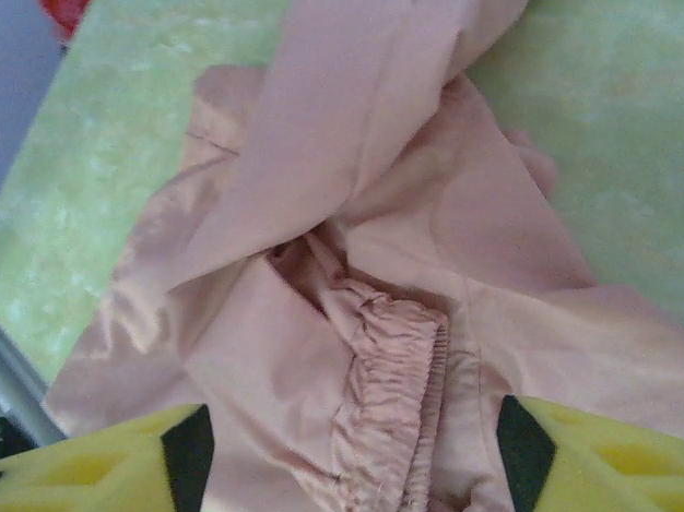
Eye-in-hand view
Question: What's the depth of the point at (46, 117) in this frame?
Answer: 39.9 cm

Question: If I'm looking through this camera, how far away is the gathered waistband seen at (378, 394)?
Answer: 20.1 cm

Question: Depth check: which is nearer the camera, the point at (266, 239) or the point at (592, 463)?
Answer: the point at (592, 463)

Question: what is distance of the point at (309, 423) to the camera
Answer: 21.0 cm

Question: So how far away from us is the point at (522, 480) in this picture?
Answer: 8.2 cm

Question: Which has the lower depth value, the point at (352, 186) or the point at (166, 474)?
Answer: the point at (166, 474)

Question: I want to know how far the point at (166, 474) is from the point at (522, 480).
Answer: 6.7 cm

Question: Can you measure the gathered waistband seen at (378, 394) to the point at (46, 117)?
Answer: 40.6 cm

